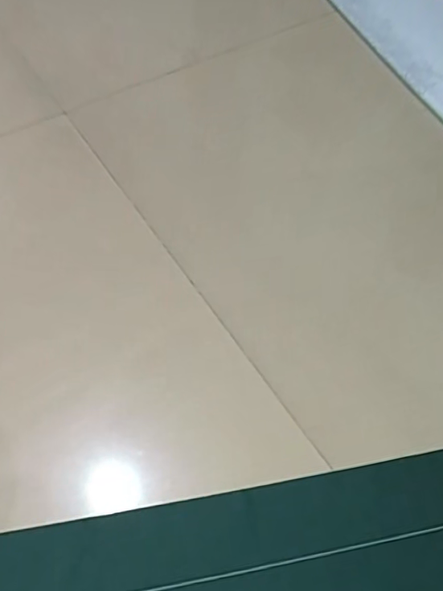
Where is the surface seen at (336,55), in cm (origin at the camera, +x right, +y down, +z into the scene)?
(15.5, -32.3, 72.2)

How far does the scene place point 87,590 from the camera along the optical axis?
1.234ft

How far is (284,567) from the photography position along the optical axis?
393mm

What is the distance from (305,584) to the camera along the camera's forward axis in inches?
15.28

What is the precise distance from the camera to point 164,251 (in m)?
0.545

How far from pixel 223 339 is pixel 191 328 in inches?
1.33

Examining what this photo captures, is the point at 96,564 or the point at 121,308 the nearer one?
the point at 96,564

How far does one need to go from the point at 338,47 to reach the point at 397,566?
0.638 metres

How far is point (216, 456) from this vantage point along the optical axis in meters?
0.435

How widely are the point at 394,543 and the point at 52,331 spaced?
0.361m

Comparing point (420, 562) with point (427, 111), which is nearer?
point (420, 562)

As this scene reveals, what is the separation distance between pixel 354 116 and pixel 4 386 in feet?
1.776

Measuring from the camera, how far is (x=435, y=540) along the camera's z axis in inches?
16.03

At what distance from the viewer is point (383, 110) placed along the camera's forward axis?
2.248 feet

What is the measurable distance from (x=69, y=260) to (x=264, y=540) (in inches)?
13.48

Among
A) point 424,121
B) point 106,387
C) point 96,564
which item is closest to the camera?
point 96,564

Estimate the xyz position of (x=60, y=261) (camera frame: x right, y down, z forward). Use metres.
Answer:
(-0.174, -0.036, 0.558)

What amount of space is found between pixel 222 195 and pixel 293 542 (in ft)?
1.558

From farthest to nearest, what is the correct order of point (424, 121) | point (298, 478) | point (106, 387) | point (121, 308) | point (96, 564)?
point (424, 121) > point (121, 308) > point (106, 387) > point (298, 478) > point (96, 564)

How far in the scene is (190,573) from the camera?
38.6 centimetres

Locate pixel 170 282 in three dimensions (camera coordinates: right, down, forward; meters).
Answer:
(-0.052, -0.012, 0.529)

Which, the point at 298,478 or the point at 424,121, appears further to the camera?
the point at 424,121

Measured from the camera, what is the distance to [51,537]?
39.3 centimetres
